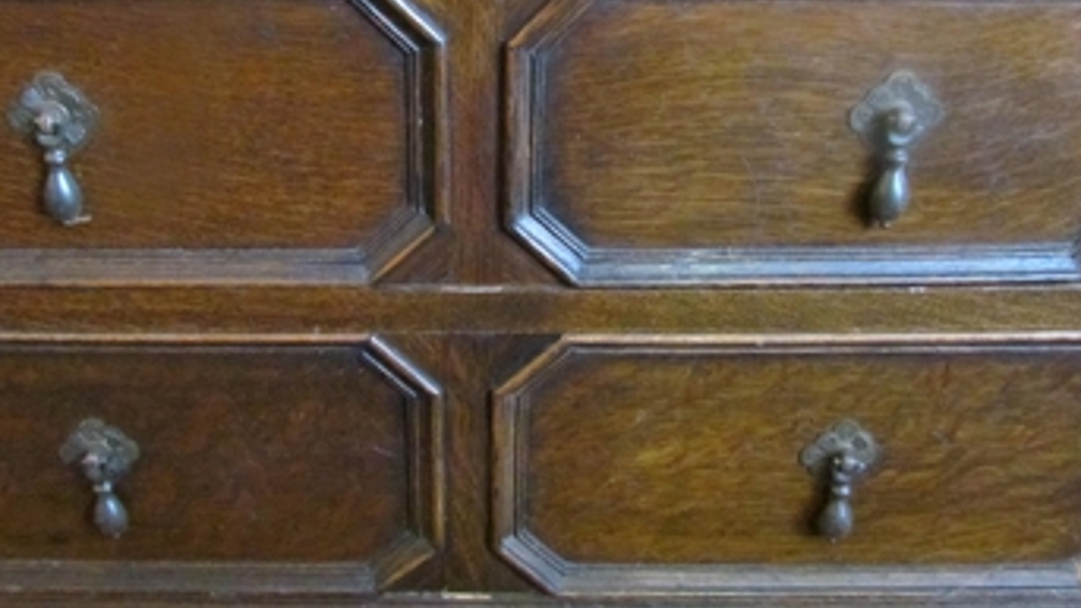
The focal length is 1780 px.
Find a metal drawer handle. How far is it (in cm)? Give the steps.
Location: (893, 137)
Edge pixels: (880, 225), (902, 70)
Span in the image = √((902 − 880)² + (225 − 70)²) = 157 px
Real span ≈ 7.2 cm
Distance from the camera = focal length × real span / span in the image = 1780 × 7.2 / 157 = 81.6 cm
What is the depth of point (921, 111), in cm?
82.6
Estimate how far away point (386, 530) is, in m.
0.942
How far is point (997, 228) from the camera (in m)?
0.853
